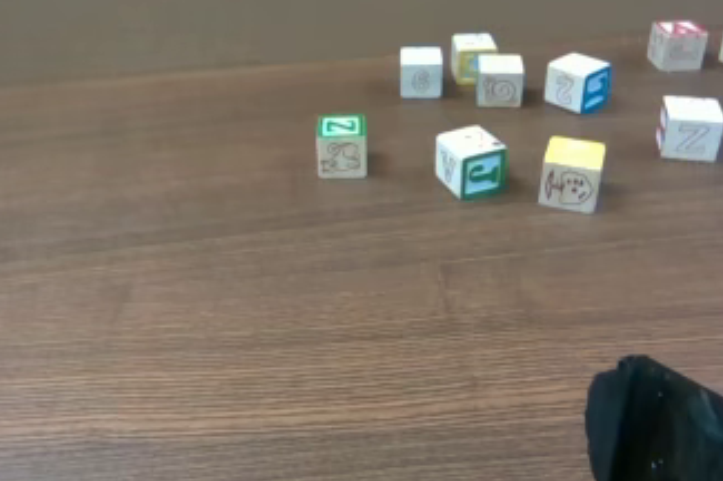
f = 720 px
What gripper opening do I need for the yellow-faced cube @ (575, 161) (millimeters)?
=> 29 mm
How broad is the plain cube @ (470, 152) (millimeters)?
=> 39 mm
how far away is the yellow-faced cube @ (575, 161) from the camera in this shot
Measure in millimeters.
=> 397 mm
